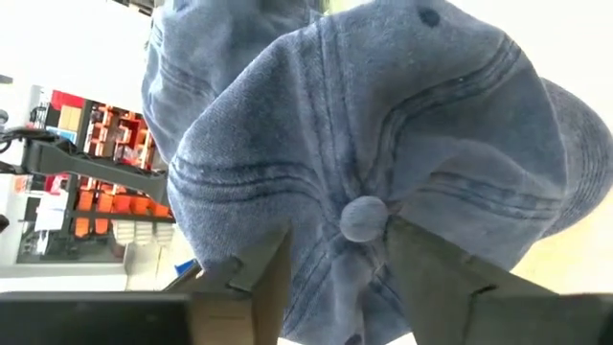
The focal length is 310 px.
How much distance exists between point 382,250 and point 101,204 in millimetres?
2702

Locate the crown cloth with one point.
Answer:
[329,251]

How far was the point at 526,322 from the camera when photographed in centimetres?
4.7

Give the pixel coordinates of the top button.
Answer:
(362, 219)

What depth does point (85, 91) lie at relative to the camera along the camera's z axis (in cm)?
47.2

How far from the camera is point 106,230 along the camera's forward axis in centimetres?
246.5

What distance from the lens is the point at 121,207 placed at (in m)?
2.391

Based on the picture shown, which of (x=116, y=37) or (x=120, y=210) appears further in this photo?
(x=120, y=210)

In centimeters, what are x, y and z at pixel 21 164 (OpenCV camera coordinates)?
(-54.6, -1.9, 58.4)

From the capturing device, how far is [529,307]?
46 mm

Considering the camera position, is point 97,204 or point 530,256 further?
point 97,204

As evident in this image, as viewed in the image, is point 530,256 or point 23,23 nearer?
point 530,256

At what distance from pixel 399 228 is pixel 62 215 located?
9.399 ft

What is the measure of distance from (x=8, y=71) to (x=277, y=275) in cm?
55.2

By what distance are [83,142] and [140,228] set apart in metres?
0.924

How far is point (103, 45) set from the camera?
443mm

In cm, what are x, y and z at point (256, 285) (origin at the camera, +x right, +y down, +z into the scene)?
(-1.0, 2.2, 6.1)

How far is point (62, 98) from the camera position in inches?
72.00

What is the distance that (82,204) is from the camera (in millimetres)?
2241
